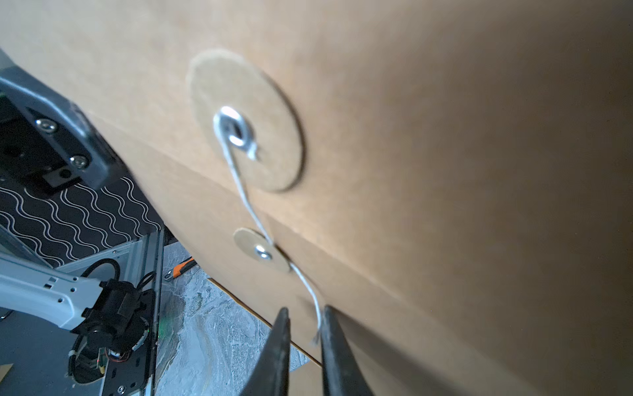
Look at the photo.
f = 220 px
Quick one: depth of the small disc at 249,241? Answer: 9.3 cm
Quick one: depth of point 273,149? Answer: 4.9 cm
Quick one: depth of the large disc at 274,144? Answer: 4.7 cm
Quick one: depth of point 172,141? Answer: 6.8 cm
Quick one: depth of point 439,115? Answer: 3.2 cm
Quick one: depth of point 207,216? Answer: 10.1 cm
